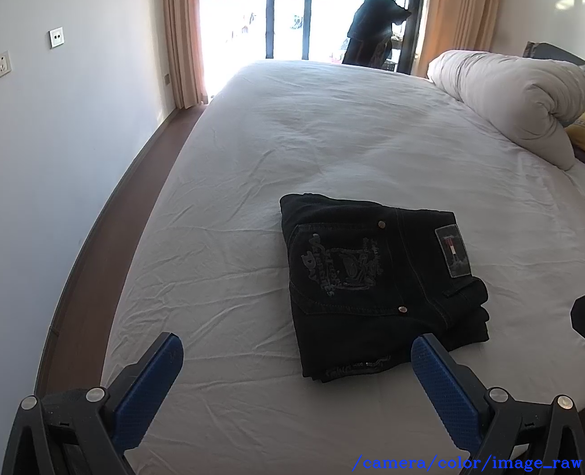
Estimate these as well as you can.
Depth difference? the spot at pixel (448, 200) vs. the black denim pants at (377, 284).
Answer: roughly 187 millimeters
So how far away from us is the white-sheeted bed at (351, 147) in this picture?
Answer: roughly 577 millimeters
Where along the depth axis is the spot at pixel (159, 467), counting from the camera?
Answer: roughly 166 millimeters
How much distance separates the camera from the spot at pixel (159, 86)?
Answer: roughly 1803 millimeters
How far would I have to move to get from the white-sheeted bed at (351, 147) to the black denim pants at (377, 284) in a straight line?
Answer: roughly 387 millimeters
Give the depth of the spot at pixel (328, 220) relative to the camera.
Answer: roughly 320 millimeters
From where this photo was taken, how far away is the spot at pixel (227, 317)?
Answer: roughly 285 millimeters
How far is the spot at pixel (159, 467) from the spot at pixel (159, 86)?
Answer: roughly 2376 millimeters
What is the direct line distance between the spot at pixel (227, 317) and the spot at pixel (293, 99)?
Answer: roughly 738 millimeters
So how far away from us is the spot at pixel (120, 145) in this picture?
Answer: roughly 1457 millimeters
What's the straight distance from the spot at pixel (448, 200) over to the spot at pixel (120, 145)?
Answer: roughly 1789 millimeters
